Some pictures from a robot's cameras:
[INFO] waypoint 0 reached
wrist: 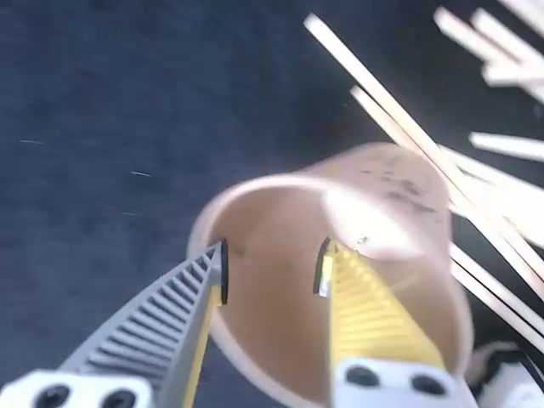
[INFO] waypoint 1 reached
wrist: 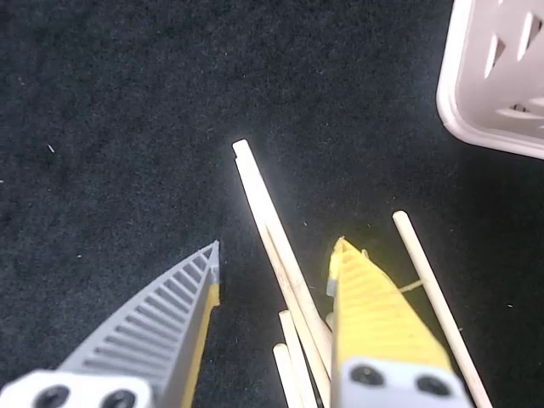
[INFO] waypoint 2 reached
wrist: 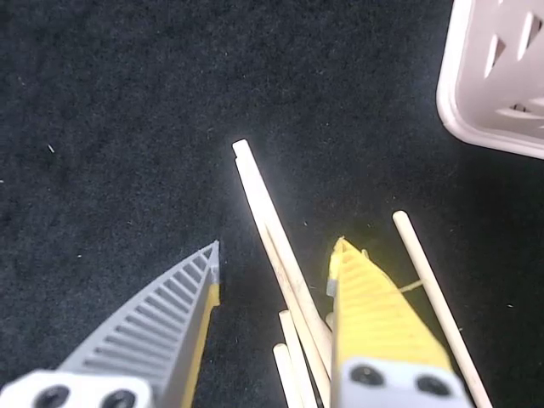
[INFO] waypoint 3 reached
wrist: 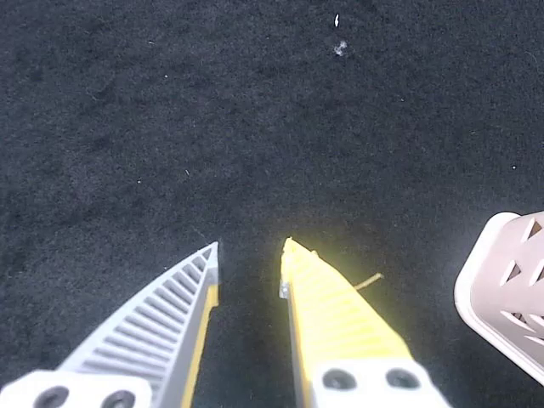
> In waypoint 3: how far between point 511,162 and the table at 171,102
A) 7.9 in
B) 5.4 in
A) 7.9 in
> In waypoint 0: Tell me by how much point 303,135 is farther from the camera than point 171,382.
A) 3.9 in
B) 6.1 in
A) 3.9 in
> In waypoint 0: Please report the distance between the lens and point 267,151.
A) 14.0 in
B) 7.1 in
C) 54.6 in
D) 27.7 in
B) 7.1 in
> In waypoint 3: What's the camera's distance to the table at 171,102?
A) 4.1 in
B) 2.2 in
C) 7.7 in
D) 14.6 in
C) 7.7 in
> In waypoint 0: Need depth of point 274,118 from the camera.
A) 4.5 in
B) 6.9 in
B) 6.9 in
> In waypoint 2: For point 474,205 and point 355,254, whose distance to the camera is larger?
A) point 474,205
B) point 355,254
A) point 474,205
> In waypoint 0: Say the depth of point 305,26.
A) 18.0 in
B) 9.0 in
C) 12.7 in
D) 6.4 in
D) 6.4 in
